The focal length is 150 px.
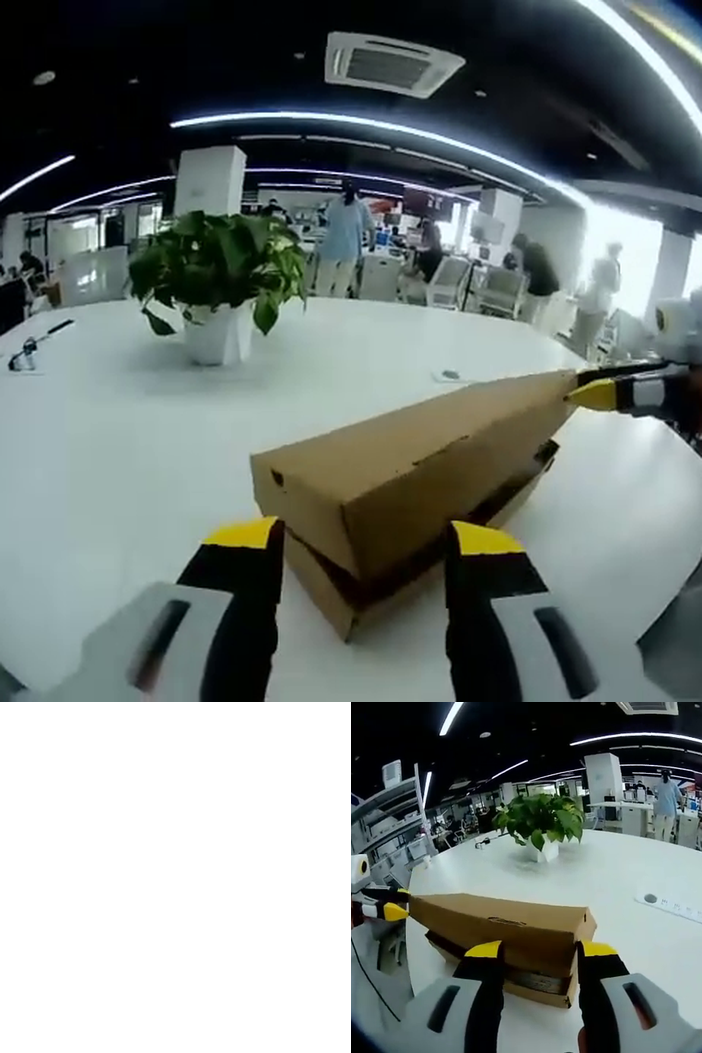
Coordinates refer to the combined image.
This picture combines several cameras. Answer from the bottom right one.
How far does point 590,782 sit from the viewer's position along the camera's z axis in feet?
14.294

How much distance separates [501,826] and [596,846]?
1.513 feet

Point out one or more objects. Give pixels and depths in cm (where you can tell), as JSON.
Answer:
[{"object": "flat white strip", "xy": [675, 906]}, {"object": "plant", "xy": [540, 819], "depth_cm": 52.0}]

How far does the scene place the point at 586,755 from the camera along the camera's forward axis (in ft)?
12.510

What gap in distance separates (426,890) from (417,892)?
7.3cm

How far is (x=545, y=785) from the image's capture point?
17.811 ft

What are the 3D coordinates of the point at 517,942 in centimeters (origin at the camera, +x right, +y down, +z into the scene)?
(-0.7, 5.1, 11.4)

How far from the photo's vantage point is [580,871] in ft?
1.720

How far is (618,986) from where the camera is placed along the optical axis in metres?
0.046

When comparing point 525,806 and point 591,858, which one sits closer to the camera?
point 525,806

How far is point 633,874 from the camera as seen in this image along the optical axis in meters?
0.431

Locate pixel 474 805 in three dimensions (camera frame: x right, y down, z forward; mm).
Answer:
(-2185, -2946, 5643)

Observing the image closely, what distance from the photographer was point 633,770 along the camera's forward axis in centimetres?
385.4

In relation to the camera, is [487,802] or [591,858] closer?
[591,858]

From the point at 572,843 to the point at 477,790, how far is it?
253.86 inches

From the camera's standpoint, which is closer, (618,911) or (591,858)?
(618,911)

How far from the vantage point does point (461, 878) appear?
0.713 meters

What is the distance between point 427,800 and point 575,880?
689.9cm
